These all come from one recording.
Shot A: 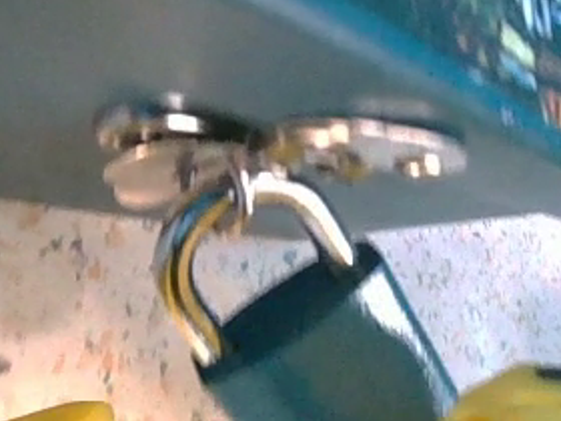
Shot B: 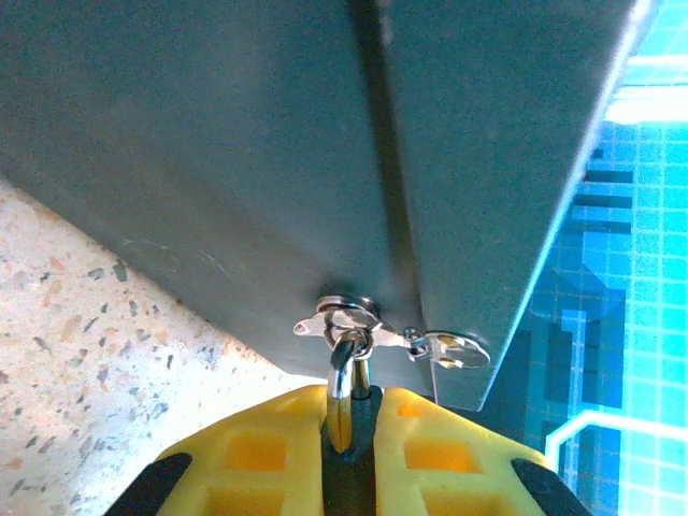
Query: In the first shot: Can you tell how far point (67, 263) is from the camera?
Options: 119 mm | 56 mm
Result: 119 mm
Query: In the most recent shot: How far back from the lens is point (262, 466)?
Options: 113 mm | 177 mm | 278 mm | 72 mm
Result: 72 mm
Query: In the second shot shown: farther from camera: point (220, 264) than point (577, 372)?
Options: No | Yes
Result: No
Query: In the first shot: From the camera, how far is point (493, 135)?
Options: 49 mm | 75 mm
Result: 75 mm
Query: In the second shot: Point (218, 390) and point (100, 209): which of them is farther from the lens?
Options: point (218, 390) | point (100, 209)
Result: point (218, 390)
